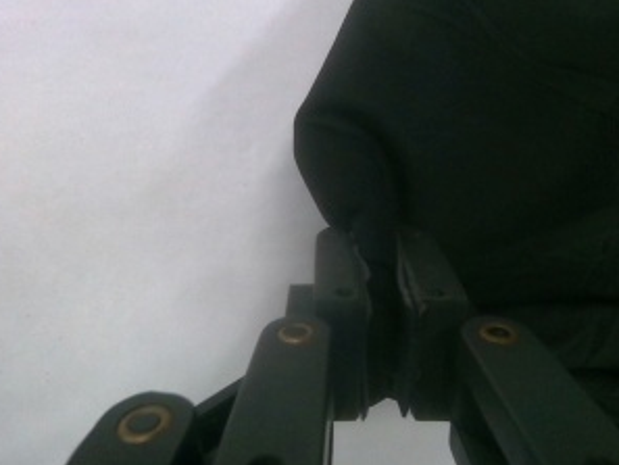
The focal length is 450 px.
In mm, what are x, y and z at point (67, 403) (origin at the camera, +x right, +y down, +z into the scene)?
(-72, 51, 136)

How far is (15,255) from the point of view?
0.436 ft

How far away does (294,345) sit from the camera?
2.74 inches

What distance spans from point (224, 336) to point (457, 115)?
10.9 cm

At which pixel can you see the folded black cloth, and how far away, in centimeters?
(551, 130), 16.2 centimeters

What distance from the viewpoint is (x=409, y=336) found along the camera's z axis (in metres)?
0.081

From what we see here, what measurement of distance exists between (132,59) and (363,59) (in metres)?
0.070

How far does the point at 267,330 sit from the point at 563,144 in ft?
0.466

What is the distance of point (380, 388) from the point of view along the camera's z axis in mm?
93

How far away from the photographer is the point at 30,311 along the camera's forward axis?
0.439 ft

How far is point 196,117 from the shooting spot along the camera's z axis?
0.140 m

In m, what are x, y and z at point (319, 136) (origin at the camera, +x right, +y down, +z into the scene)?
(0.003, -0.028, 0.131)

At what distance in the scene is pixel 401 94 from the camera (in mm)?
149

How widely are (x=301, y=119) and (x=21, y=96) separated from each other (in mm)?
80

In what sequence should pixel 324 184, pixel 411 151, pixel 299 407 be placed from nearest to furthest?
1. pixel 299 407
2. pixel 324 184
3. pixel 411 151

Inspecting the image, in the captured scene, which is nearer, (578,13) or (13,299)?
(13,299)

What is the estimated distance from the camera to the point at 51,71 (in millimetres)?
133
